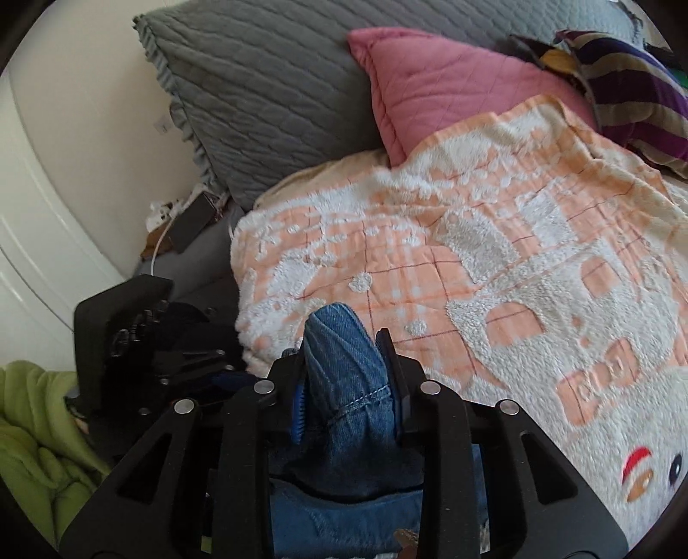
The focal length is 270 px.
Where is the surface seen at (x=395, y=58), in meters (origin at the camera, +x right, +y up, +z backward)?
(0.097, 0.403, -0.365)

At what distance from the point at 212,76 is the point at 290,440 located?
1.991ft

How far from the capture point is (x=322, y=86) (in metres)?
0.433

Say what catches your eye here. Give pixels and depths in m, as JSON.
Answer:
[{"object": "shared blanket", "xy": [494, 257], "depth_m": 0.249}, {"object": "pants", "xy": [339, 366], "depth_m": 0.102}]

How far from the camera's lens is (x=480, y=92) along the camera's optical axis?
1.063ft

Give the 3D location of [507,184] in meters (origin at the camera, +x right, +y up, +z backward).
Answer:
(0.238, 0.131, -0.315)

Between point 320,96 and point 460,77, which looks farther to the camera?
point 320,96

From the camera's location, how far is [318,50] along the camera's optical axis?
0.387 meters

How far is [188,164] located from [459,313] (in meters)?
0.851

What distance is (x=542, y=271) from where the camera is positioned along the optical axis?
21.6 centimetres

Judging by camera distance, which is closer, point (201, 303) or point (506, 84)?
point (506, 84)

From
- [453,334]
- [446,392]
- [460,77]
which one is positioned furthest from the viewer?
[460,77]

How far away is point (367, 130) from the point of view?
1.597 feet

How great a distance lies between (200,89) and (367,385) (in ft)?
2.006

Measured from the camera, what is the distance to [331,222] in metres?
0.356

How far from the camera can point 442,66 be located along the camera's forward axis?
34.1 cm

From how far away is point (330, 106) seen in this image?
1.506 feet

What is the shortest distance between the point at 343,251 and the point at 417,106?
11.16 inches
